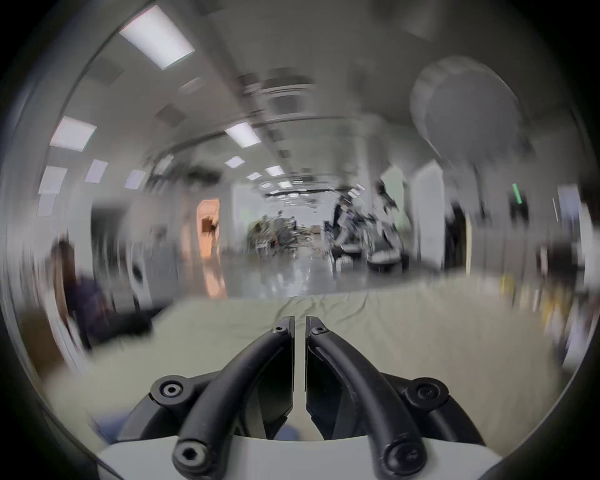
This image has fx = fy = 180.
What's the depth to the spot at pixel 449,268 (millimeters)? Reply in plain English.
The distance between the lens and the spot at pixel 449,268 is 2083mm.

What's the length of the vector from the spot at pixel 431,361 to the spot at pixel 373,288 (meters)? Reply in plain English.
Taking depth into account, the spot at pixel 431,361 and the spot at pixel 373,288 are 1.925m apart.

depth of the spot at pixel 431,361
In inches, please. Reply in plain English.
The range from the camera to the spot at pixel 431,361 is 12.1in.

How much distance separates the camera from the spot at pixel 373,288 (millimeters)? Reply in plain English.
Along the camera's viewing axis, the spot at pixel 373,288 is 2111mm out.

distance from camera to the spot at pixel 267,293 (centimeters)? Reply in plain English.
Relative to the camera, the spot at pixel 267,293 sits at a depth of 253.1cm.

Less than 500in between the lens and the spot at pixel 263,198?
yep

